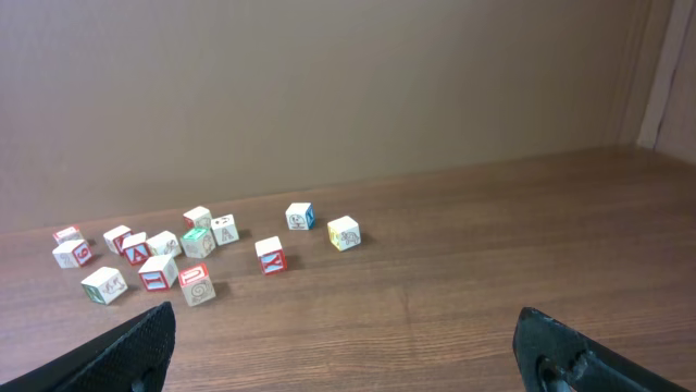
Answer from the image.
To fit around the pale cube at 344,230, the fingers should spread 1.6 in.
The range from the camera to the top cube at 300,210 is 20.0 in.
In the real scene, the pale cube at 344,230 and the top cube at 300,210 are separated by 3.5 in, point to point.
